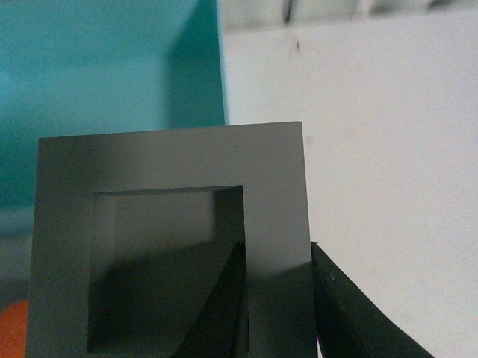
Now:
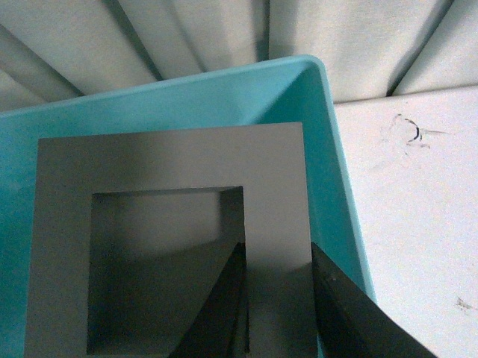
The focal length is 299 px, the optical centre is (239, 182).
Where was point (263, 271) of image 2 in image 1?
moved
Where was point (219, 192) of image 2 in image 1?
moved
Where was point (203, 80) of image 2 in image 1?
out of view
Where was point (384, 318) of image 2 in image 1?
on the gripper
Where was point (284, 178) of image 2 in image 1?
moved
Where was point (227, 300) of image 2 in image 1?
on the gripper
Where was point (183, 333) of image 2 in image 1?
on the gripper
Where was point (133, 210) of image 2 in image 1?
moved
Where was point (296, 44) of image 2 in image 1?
out of view
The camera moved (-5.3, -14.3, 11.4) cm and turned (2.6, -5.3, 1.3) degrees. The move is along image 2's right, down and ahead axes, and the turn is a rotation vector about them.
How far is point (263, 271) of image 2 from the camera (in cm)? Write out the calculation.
In image 1: it moved, so can't triangulate
Depth by eye ≈ 8.5 cm
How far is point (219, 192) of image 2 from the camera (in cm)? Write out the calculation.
In image 1: it moved, so can't triangulate
Depth by eye ≈ 10.5 cm
